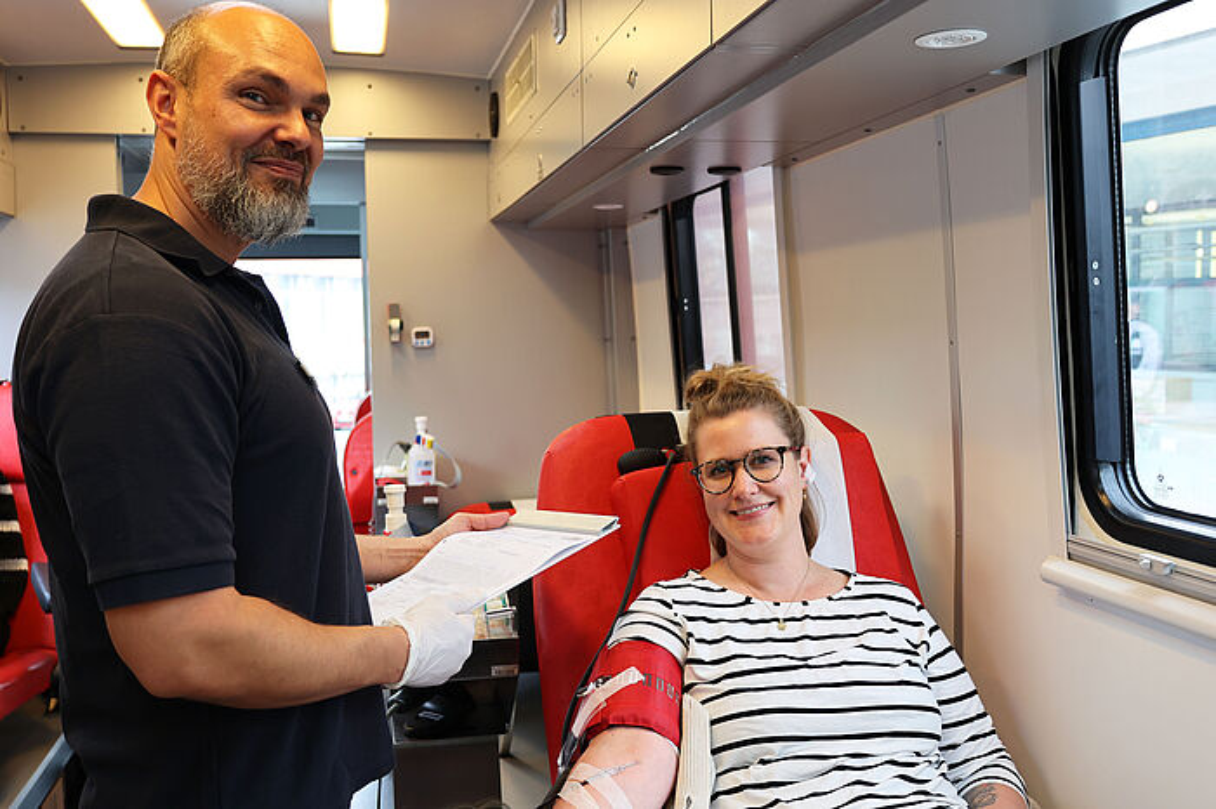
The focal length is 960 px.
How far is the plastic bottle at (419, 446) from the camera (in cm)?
432.8
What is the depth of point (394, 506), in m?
3.820
